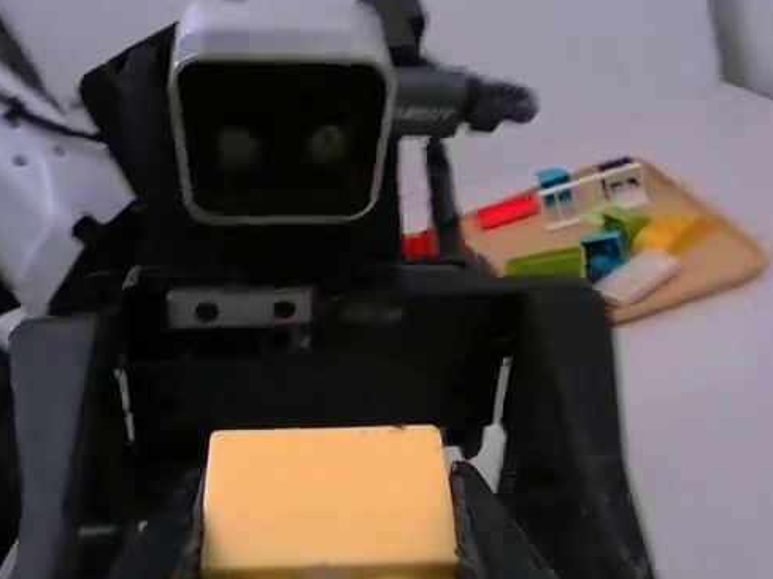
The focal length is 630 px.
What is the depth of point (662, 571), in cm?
31.9
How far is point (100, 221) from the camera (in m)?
0.254
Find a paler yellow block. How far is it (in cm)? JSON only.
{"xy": [330, 546], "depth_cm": 7.6}
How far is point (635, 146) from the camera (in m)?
0.719
